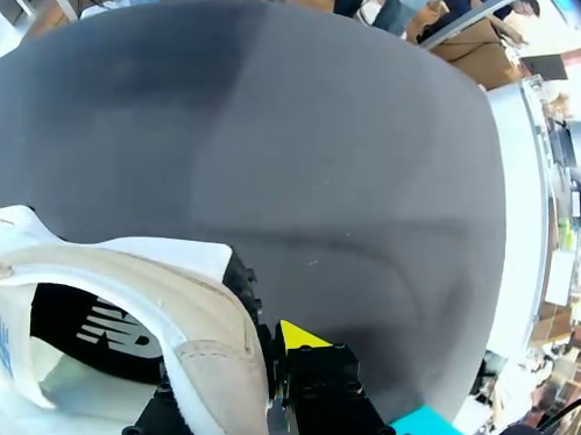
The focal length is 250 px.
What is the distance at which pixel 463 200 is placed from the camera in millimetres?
324

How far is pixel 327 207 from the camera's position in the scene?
245 millimetres

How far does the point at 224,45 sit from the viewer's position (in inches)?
8.31

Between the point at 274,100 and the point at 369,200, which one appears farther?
the point at 369,200

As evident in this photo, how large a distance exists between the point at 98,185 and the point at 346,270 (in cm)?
26.2

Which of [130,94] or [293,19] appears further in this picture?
[293,19]

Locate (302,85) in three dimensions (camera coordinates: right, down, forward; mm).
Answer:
(16, -141, 238)

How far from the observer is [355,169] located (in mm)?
255

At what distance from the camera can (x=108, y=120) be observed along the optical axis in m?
0.18

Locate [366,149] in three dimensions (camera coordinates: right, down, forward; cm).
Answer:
(8.6, -7.6, 26.0)

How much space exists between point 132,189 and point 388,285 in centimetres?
29.2

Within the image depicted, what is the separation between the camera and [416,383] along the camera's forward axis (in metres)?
0.31

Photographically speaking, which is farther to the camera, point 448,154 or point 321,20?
point 448,154

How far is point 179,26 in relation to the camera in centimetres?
19.4

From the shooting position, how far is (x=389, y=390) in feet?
0.94

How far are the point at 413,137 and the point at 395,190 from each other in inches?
3.33

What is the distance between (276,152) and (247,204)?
5.6cm

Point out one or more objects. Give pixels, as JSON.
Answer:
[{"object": "heel collar", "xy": [204, 340]}]
